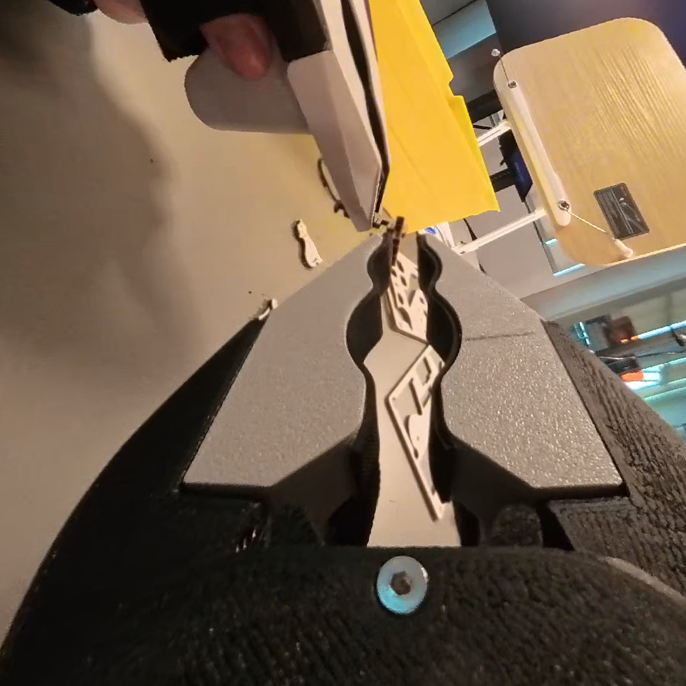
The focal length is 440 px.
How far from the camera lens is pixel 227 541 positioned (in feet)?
0.215

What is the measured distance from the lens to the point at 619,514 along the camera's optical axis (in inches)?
2.36

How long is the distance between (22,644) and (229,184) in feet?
0.671

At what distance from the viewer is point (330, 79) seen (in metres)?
0.123

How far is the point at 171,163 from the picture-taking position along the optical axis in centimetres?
19.7

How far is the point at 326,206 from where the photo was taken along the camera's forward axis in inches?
12.51

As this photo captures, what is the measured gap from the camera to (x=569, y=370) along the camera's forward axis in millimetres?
80

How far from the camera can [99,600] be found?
6.2 centimetres

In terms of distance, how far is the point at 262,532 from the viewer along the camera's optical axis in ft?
0.221

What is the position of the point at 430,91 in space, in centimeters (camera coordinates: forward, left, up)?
(30.3, -6.7, 19.1)

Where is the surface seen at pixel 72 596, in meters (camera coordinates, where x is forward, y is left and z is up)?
(0.063, 0.031, -0.029)

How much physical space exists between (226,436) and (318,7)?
11.2 centimetres

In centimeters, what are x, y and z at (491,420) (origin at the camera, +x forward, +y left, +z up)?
(7.4, -2.5, -1.2)

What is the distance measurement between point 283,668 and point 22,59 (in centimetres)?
19.1

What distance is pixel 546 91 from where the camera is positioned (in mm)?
518
